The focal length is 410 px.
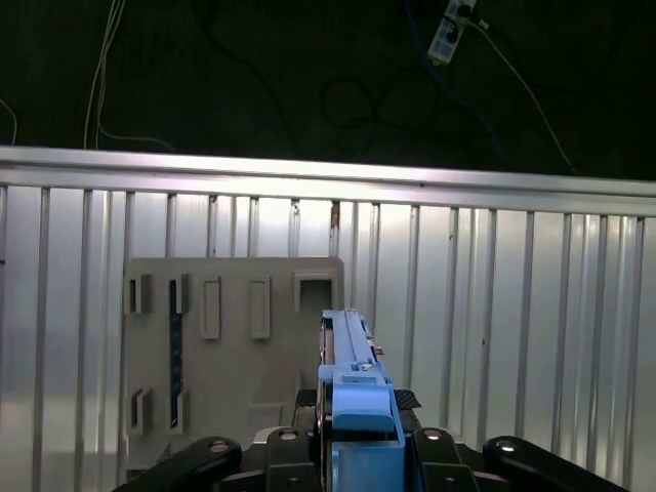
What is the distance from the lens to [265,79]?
3.990 ft

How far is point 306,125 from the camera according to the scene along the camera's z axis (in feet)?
4.015

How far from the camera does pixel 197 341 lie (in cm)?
38.7

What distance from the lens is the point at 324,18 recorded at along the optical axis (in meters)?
1.221

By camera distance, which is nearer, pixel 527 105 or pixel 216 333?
pixel 216 333

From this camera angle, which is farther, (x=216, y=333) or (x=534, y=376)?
(x=534, y=376)

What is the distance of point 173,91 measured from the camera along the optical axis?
1.206m

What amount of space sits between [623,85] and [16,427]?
5.546 ft

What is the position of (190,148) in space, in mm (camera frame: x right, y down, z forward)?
(-406, -310, 1207)

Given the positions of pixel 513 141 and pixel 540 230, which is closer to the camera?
pixel 540 230

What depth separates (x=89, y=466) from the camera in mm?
392

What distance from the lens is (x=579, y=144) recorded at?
127.9 cm

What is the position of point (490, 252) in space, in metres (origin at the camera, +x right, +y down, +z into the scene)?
(0.167, 0.001, 0.413)

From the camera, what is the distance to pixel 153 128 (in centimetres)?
120.3

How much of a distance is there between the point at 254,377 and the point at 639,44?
1.600 m

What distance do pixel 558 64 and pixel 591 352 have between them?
119.2cm

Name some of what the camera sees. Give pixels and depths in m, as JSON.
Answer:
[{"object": "grey fixture tray", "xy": [236, 350], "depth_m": 0.388}, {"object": "disk", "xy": [346, 350], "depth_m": 0.176}]

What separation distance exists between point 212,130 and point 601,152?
4.006 ft
